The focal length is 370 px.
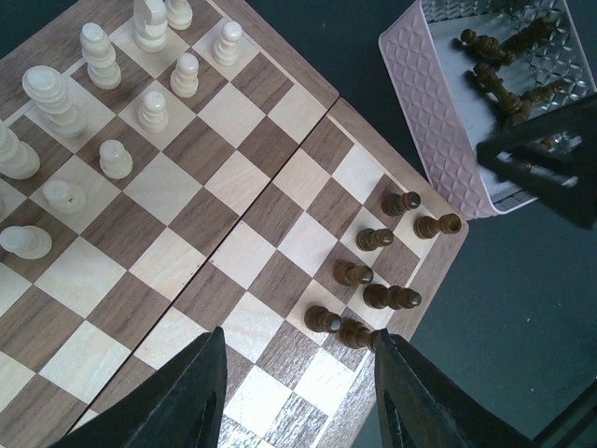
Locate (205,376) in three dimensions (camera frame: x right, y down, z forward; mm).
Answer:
(-20, 32, 77)

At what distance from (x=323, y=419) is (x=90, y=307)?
148 mm

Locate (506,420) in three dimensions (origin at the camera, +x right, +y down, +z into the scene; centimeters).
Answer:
(17.6, 16.5, 30.7)

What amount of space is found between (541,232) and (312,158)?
0.255 metres

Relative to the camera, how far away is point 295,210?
0.230m

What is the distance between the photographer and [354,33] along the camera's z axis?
0.960 ft

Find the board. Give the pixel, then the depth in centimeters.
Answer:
(233,252), 21.3 centimeters

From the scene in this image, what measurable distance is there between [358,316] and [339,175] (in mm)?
94

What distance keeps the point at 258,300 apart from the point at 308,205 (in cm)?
6.6

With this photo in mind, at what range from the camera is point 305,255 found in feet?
0.752

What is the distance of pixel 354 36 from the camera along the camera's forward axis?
0.292 metres

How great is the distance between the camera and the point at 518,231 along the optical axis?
1.105 ft

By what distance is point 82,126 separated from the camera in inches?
7.36

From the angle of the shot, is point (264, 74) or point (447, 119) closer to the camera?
point (264, 74)

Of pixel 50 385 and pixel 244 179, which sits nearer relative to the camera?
pixel 50 385

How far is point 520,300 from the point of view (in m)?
0.328

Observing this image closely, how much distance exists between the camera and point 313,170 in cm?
23.8
